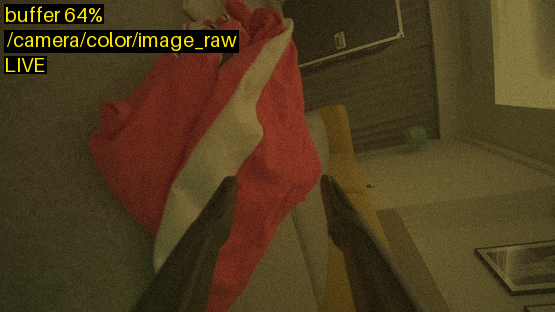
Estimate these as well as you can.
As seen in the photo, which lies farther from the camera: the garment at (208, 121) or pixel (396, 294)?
The garment at (208, 121).
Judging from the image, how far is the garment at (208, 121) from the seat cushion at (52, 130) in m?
0.07 m.
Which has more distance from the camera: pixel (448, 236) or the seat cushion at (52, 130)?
Pixel (448, 236).
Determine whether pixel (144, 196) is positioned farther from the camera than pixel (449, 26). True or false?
False.
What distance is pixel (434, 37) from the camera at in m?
2.87 m.
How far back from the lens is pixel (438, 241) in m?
1.75 m.
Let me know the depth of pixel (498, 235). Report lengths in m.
1.61 m.
